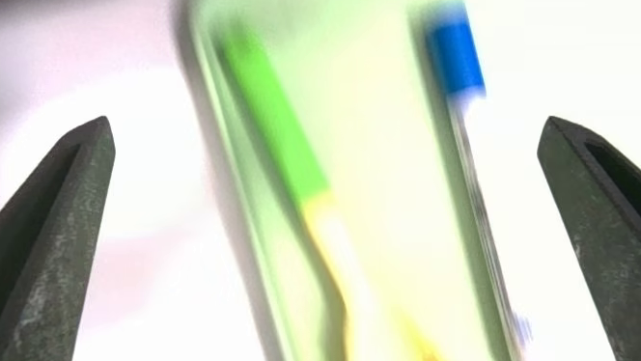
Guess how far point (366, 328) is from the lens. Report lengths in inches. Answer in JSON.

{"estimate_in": 9.2}

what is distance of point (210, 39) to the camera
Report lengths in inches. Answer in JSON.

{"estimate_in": 9.4}

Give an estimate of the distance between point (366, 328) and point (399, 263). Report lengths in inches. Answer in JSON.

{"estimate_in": 1.1}

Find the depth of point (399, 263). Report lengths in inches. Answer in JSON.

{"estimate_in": 9.5}

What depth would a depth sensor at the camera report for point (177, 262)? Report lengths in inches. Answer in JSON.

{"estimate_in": 9.2}

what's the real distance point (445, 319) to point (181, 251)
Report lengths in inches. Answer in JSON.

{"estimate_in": 4.1}

